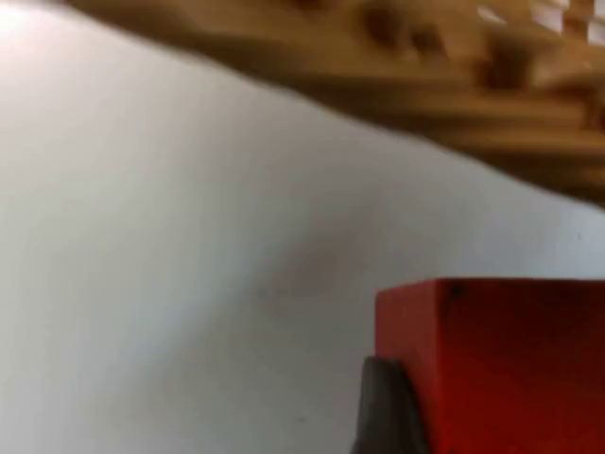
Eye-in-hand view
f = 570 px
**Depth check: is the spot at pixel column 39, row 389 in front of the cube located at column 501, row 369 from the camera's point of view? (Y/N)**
N

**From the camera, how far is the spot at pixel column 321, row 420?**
About 20.3 cm

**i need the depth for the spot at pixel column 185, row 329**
About 20.4 cm

